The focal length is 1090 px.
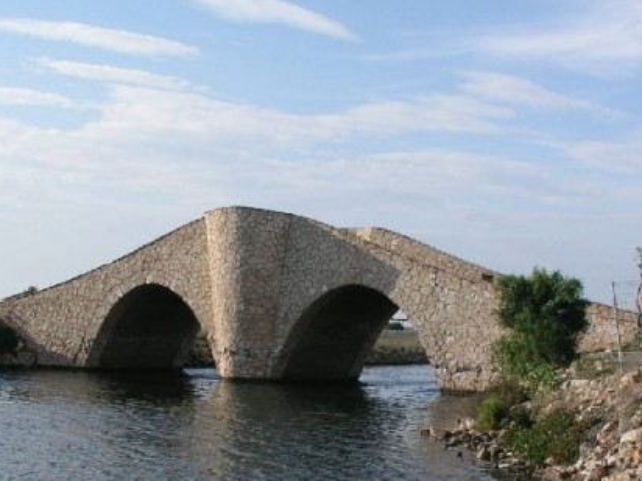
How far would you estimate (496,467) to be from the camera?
24.9 meters

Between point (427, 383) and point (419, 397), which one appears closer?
point (419, 397)

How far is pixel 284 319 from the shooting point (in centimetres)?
5115

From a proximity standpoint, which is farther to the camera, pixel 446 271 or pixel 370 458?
pixel 446 271

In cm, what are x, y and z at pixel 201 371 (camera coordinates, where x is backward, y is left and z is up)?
(-6562, 723, -795)

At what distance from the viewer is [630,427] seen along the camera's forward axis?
2236 centimetres

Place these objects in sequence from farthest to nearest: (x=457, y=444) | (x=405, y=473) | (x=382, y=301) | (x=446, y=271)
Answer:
(x=382, y=301) > (x=446, y=271) > (x=457, y=444) > (x=405, y=473)

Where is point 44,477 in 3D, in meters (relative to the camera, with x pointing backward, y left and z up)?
(-22.68, 5.86, -5.01)

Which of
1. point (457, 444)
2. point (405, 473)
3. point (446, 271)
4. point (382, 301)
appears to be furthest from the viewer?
point (382, 301)

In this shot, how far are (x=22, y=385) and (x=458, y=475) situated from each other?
30490 mm

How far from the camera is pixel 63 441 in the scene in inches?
1129

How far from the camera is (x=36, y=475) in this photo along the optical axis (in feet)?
75.1

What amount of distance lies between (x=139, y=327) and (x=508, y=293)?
32177 mm

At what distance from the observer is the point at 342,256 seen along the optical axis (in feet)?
159

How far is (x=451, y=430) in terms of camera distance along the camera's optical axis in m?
31.1

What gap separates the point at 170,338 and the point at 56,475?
1700 inches

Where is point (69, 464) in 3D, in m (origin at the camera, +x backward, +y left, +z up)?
(-24.56, 5.77, -5.14)

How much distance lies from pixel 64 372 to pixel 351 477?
39.0 m

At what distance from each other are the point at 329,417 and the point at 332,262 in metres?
13.6

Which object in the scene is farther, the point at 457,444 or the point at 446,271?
the point at 446,271

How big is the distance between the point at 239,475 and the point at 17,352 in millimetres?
43959

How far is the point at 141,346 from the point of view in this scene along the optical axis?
6450 centimetres

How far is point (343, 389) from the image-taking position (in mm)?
50324
